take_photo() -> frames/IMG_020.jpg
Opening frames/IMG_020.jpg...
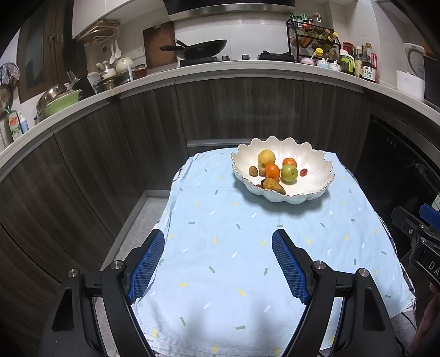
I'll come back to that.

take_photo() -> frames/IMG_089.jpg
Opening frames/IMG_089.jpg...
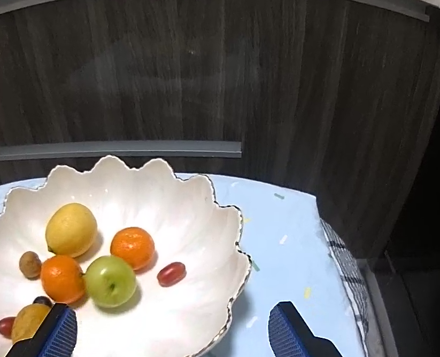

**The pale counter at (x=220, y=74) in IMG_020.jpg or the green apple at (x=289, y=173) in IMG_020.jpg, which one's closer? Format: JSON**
{"answer": "green apple"}

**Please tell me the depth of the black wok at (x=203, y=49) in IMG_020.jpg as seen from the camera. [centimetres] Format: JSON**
{"answer_cm": 70.3}

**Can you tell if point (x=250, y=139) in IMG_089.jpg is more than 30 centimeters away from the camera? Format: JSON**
{"answer": true}

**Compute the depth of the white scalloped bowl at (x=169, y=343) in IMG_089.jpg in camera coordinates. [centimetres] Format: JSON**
{"answer_cm": 25.3}

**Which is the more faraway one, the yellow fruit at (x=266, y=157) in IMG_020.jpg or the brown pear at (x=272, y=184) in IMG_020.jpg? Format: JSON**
{"answer": "yellow fruit"}

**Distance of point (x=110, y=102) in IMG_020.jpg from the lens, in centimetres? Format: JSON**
{"answer_cm": 69.2}

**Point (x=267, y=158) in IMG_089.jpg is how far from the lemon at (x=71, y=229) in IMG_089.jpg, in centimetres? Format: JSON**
{"answer_cm": 45.7}

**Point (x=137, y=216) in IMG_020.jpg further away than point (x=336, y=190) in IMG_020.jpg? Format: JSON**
{"answer": true}

